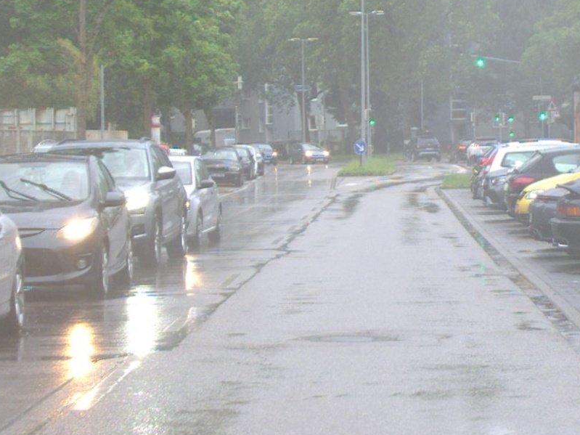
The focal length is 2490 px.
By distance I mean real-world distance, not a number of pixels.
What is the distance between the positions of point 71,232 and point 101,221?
1.50 ft

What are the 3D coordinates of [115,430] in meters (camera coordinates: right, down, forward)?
(-0.89, 1.08, 12.69)

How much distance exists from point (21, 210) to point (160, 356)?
338cm

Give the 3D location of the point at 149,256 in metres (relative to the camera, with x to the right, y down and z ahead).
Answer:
(-1.55, 0.43, 27.61)

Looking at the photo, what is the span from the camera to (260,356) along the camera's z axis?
16968 mm

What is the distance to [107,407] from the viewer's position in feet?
45.2

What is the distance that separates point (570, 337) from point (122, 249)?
7.72 m

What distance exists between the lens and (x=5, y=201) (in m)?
19.8

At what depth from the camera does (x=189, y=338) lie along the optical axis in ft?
59.1

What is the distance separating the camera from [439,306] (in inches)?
852

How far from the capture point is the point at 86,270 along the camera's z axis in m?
24.5

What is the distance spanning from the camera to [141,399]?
45.9ft

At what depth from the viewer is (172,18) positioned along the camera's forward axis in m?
65.2

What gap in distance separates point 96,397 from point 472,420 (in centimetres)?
233

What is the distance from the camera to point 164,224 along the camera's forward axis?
31.0 meters

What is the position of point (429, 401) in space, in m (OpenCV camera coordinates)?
(0.78, 1.03, 13.96)
